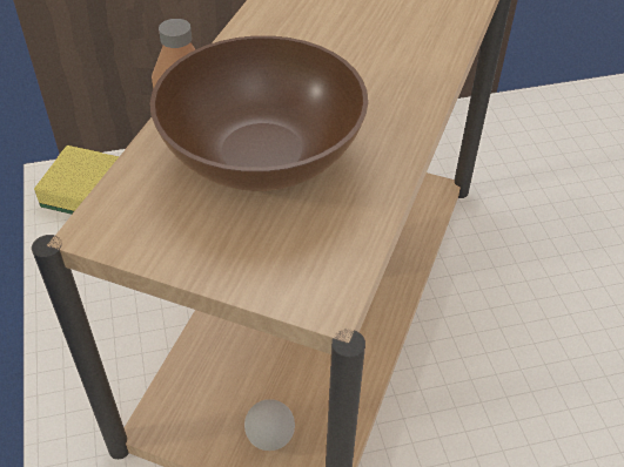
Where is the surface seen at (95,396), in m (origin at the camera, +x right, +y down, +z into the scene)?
(-0.156, 0.118, 0.567)

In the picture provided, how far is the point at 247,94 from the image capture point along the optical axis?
1.760 ft

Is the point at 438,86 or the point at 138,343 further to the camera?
the point at 138,343

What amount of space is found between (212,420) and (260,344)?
0.084 metres

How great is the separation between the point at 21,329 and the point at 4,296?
0.098 m

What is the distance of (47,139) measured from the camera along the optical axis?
6.284ft

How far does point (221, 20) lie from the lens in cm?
118.4

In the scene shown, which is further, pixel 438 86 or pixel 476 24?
pixel 476 24

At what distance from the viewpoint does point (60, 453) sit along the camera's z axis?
64.2 cm

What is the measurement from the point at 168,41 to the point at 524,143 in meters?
0.420

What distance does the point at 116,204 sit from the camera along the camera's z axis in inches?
19.03

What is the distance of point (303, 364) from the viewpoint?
0.685 meters

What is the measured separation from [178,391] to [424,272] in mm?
258

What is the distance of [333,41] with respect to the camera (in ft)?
1.981

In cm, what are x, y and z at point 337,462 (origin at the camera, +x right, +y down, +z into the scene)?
(1.6, 14.5, 49.8)

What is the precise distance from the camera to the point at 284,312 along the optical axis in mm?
429
